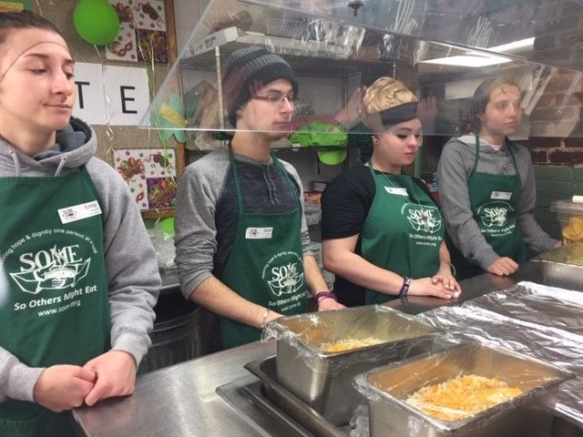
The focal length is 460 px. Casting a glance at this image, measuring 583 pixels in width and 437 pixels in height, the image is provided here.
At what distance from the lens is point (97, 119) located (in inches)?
90.5

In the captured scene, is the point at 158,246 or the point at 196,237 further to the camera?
the point at 158,246

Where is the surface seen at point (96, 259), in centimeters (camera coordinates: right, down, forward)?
(-42, 9, 99)

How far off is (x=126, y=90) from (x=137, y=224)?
1514mm

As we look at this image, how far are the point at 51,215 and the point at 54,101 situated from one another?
0.73 feet

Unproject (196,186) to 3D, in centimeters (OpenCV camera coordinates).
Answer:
(-26, -9, 127)

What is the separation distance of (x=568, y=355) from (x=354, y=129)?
65 centimetres

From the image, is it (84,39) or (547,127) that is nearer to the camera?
(547,127)

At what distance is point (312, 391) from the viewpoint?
29.0 inches

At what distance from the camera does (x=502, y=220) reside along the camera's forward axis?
75.8 inches

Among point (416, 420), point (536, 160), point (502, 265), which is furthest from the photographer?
point (536, 160)

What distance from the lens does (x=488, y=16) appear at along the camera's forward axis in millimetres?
1088

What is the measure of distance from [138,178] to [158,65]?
2.00 feet

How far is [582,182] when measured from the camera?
2.49 meters

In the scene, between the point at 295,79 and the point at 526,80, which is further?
the point at 526,80

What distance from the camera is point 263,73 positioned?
812 mm

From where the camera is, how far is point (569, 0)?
112cm

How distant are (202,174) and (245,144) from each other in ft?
0.53

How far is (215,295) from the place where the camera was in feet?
4.02

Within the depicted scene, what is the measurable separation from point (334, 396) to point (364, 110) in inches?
23.3

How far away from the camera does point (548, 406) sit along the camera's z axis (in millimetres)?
667

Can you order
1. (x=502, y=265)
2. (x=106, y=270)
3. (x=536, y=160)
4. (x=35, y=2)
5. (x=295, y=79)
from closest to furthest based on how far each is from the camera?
(x=295, y=79) < (x=106, y=270) < (x=502, y=265) < (x=35, y=2) < (x=536, y=160)

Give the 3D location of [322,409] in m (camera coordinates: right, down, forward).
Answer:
(0.05, 0.30, 0.73)
